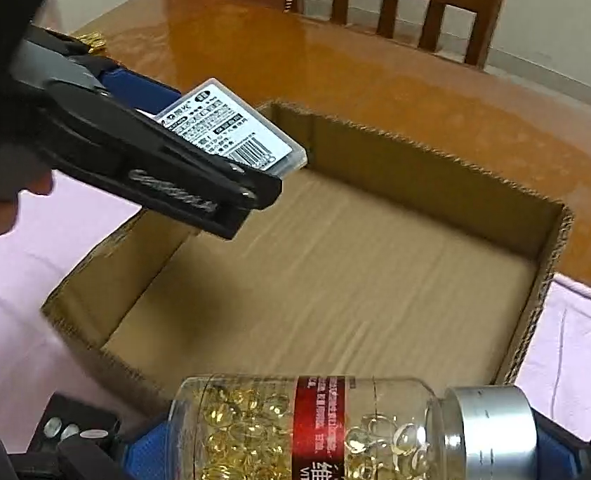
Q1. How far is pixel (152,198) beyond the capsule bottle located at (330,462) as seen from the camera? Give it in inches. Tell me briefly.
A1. My estimate is 3.3 inches.

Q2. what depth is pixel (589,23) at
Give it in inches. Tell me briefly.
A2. I'd say 66.1 inches.

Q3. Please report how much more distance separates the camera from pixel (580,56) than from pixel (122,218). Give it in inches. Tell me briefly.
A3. 53.4 inches.

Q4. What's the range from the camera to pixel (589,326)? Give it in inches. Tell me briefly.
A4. It's 13.6 inches away.

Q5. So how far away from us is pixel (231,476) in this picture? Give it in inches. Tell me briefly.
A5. It's roughly 4.2 inches from the lens.

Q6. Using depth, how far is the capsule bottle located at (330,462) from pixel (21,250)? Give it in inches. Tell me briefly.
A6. I get 16.2 inches.

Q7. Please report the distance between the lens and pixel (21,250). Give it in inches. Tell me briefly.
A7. It's 16.7 inches away.

